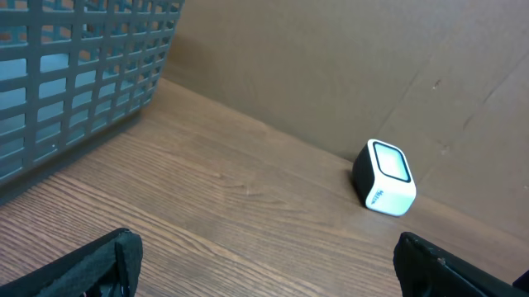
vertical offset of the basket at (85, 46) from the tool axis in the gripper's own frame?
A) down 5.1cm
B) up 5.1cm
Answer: B)
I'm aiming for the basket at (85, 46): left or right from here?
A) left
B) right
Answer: A)
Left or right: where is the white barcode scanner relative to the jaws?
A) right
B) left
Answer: A)
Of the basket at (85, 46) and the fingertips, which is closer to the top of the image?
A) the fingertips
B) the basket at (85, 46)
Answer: B)
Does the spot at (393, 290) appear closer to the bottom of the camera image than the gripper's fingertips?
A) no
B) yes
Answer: B)
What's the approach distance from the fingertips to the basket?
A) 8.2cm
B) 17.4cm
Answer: B)
